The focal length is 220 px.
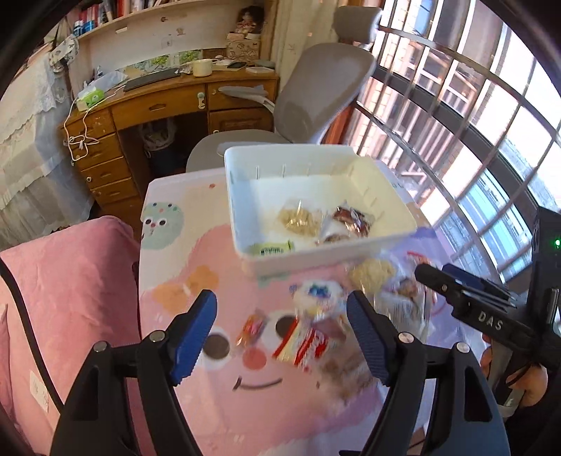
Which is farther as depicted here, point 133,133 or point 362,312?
point 133,133

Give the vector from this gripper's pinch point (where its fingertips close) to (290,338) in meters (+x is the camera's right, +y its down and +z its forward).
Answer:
(0.017, 0.111, 0.159)

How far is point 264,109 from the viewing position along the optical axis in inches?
38.39

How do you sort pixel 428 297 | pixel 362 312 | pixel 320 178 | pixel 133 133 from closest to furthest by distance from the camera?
pixel 362 312 < pixel 428 297 < pixel 320 178 < pixel 133 133

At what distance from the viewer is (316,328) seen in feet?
0.968

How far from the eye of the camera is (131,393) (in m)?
0.337

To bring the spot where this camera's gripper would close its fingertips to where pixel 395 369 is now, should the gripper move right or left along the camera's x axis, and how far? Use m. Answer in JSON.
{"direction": "right", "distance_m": 0.045}

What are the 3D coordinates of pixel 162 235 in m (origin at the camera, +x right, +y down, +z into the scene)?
(-0.220, -0.005, 0.368)

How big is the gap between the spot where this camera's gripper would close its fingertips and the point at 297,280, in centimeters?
22.5

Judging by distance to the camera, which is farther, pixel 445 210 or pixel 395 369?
pixel 445 210

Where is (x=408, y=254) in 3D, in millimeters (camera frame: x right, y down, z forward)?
(280, 36, 408)

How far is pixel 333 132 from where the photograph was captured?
35.07 inches

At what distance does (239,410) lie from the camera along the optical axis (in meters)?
0.227

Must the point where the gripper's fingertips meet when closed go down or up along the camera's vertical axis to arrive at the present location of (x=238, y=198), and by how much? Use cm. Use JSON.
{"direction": "up", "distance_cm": 11.4}

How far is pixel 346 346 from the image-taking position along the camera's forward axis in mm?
255

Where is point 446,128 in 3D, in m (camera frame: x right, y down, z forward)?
(0.494, -0.323, 0.431)

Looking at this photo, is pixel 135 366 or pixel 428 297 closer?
pixel 135 366

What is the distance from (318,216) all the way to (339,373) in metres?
0.268

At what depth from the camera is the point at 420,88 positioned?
45.3 cm

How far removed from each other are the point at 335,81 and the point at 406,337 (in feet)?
2.237

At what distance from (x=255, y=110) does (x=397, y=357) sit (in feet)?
3.768

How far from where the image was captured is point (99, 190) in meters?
0.977

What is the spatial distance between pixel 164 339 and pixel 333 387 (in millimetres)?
242

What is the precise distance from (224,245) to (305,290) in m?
0.163

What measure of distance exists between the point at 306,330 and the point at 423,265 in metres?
0.189

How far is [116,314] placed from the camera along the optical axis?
430mm

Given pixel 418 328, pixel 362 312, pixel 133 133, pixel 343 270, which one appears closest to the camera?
pixel 362 312
